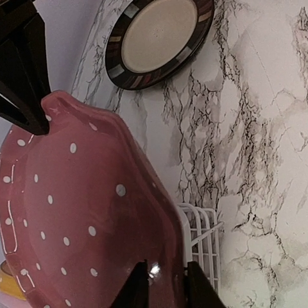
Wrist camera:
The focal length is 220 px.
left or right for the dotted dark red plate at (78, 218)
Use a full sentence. For alignment with the dotted dark red plate at (78, 218), the direction of travel is left.
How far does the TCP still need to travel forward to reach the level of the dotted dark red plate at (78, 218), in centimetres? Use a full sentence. The forward distance from the fingertips along the approach axis to the dotted dark red plate at (78, 218) is 3.7 centimetres.
